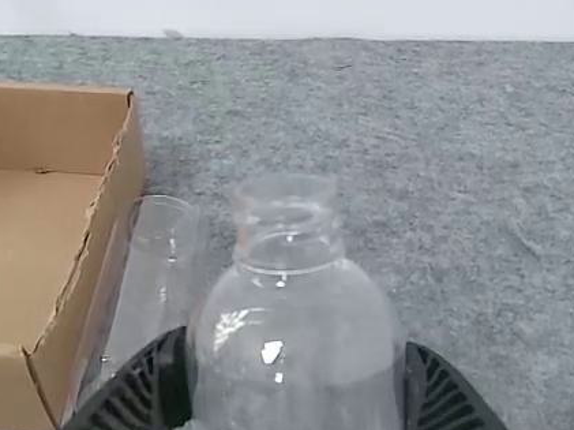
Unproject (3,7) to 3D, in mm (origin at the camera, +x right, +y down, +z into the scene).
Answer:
(-200, -146, 449)

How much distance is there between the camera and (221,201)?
0.334 meters

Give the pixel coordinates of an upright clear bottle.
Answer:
[291,311]

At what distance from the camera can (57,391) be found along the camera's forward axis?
21.6 cm

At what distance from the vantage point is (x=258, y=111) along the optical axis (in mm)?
400

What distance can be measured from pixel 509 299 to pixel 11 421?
21.9 cm

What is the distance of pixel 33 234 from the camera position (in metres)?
0.307

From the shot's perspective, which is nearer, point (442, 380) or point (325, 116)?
point (442, 380)

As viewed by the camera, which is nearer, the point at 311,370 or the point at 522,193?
the point at 311,370

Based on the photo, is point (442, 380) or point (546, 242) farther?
point (546, 242)

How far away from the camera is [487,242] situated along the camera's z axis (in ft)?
1.053

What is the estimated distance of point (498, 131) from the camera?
1.298 feet

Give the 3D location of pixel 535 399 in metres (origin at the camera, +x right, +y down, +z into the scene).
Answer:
(0.104, 0.077, 0.253)

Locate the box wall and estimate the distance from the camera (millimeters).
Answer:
(86, 284), 238 millimeters

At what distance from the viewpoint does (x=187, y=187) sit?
0.340 m

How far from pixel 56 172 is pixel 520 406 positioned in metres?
0.260

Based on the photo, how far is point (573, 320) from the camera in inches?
11.22

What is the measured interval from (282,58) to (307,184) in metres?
0.144

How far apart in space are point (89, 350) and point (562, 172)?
285 mm
